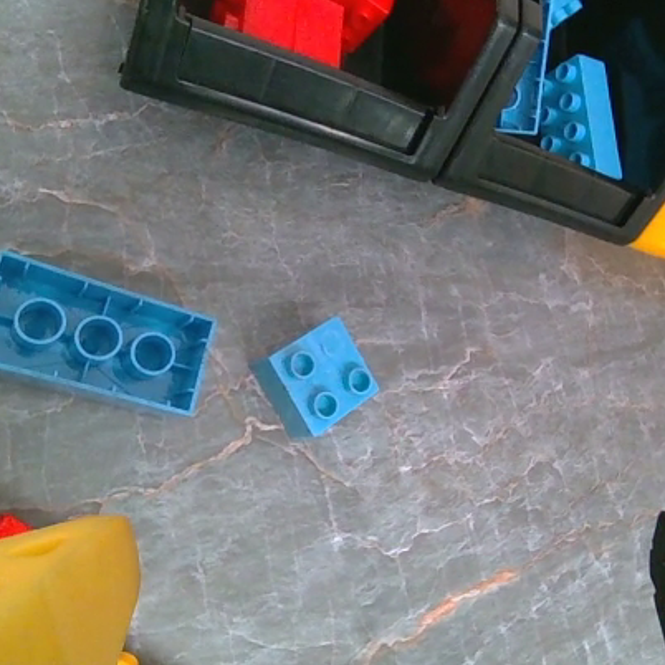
Q: Which side of the frame should the arm head for if it wants to touch the long blue brick at pixel (x=85, y=333): left or right?
A: left
Q: After mirroring the image left-to-right, would the small blue brick at pixel (x=315, y=376) sit to the right or left of the long blue brick at pixel (x=85, y=333)?
A: left
